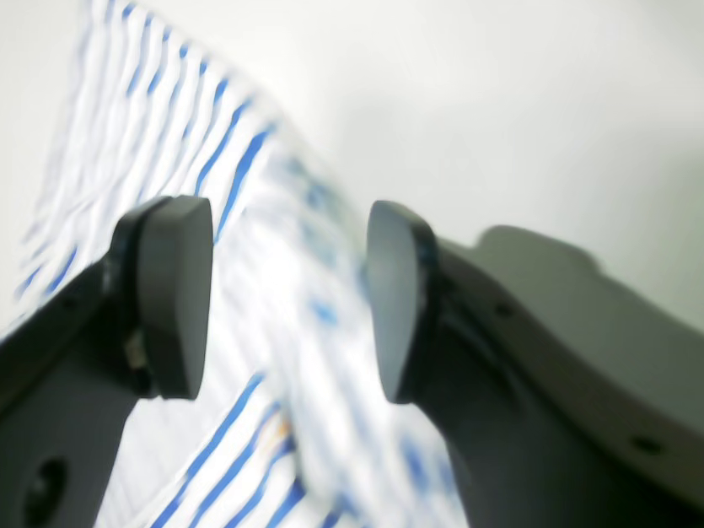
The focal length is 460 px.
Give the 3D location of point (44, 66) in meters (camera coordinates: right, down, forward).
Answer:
(-0.200, -0.129, 0.277)

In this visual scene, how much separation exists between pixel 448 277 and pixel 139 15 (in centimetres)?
23.6

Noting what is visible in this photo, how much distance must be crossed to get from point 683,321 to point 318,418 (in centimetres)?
13.3

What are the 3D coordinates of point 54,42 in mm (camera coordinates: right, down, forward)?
(-188, -140, 269)

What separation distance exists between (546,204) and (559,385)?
4.03 inches

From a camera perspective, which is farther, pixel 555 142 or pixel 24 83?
pixel 24 83

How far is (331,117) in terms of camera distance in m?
0.187

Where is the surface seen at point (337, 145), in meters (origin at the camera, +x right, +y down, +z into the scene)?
(-0.007, -0.047, 0.186)

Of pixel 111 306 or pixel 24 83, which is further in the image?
pixel 24 83

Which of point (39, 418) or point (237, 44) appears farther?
point (237, 44)

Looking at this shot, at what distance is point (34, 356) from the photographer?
0.199ft

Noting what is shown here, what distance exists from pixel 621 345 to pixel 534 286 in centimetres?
2.9

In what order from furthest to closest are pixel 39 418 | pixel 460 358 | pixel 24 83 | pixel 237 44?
1. pixel 24 83
2. pixel 237 44
3. pixel 460 358
4. pixel 39 418

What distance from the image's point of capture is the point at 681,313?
0.143m

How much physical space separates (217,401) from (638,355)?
17.9 centimetres

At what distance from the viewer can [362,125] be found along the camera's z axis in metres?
0.181

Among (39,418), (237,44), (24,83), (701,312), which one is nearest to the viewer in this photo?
(39,418)

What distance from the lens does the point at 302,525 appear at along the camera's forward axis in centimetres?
21.2

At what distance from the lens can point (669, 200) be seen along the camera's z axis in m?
0.142

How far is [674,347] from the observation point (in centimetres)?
14.4

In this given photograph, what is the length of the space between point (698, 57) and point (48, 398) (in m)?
0.170

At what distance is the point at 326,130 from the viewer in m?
0.188

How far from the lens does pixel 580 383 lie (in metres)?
0.066
